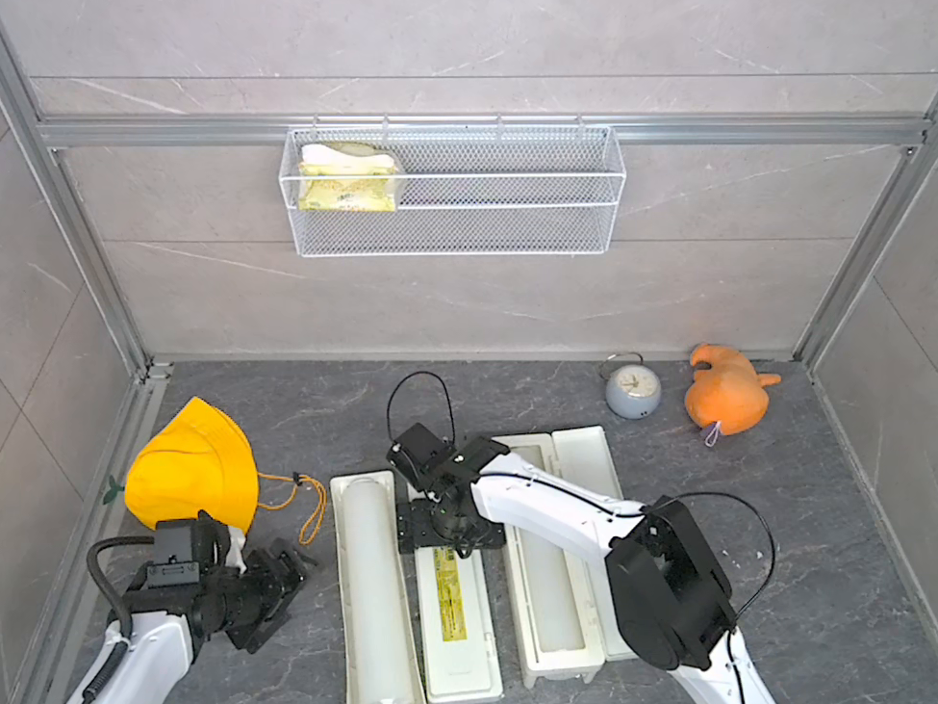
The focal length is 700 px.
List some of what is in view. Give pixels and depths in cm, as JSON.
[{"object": "orange plush toy", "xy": [729, 394], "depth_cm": 107.7}, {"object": "small grey alarm clock", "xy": [632, 389], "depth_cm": 113.2}]
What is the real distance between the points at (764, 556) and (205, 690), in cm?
77.2
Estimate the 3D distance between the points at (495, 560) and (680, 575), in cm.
38.6
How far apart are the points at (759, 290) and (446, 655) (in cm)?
78.0
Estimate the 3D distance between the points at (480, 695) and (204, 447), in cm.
55.9
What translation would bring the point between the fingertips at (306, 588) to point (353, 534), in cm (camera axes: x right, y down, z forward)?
5.1, -5.7, 7.1
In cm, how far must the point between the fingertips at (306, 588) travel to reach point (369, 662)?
12.1
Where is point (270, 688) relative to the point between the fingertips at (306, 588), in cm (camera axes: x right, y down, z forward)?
-4.4, 12.3, -0.3
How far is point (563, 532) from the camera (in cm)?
64.9
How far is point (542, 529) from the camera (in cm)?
67.4
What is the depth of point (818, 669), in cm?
88.7
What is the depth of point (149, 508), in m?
1.024
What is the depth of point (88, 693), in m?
0.489
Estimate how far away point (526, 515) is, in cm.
68.7
